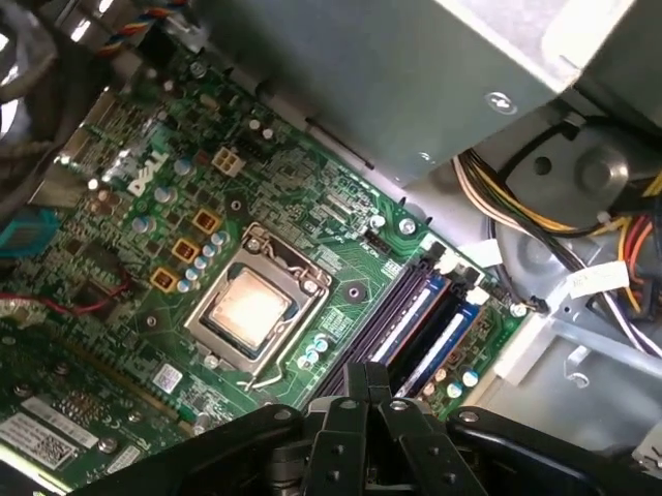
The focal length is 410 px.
point (x=389, y=110) compared to point (x=528, y=180), nearer	point (x=389, y=110)
farther object (point (x=191, y=111) | point (x=12, y=157))	point (x=191, y=111)
point (x=332, y=404) depth	11.5 cm
distance point (x=191, y=111) to point (x=12, y=157)	8.6 cm
point (x=335, y=174) camera distance	20.9 cm
depth of point (x=452, y=67)	8.1 cm
